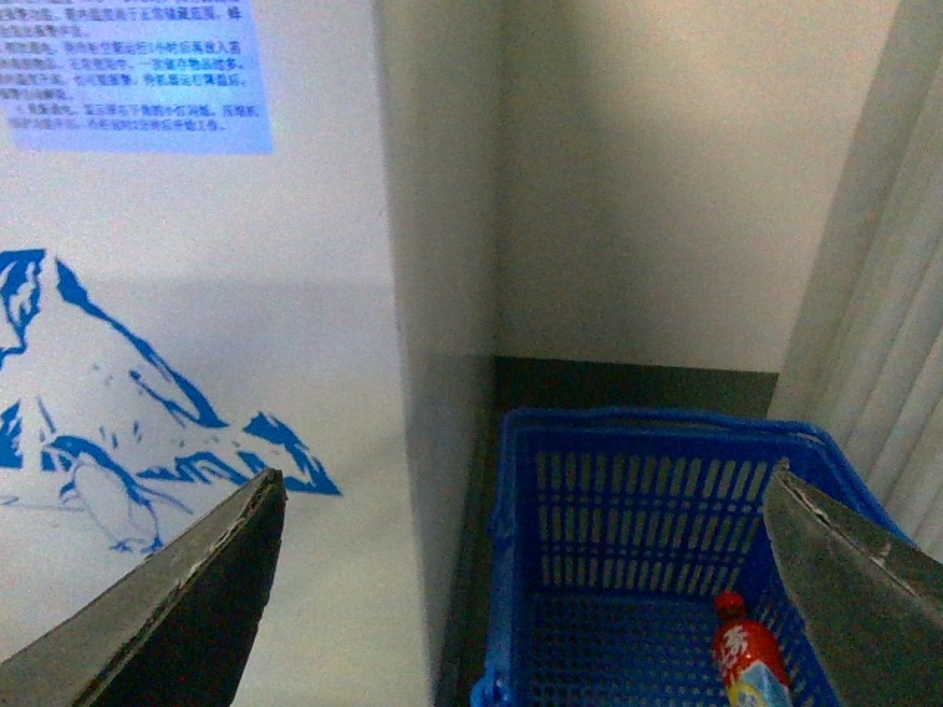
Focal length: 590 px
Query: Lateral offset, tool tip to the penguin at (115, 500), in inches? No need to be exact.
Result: Left: 8 inches.
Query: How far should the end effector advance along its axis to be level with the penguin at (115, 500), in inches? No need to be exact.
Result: 7 inches.
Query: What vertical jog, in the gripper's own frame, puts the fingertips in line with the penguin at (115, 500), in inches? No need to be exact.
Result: Down: 6 inches.
